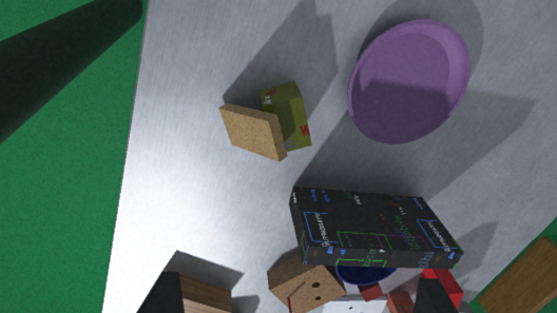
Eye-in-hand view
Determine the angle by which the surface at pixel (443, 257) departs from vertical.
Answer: Roughly 88°
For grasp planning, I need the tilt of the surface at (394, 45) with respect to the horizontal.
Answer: Roughly 0°
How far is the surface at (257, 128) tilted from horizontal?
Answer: Roughly 52°
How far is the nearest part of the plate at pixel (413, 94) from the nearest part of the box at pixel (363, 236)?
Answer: Roughly 0.08 m
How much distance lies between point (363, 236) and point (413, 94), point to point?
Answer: Roughly 0.17 m
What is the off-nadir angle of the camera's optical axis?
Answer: Roughly 31°
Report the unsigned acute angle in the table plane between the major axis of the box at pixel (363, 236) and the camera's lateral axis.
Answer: Roughly 10°
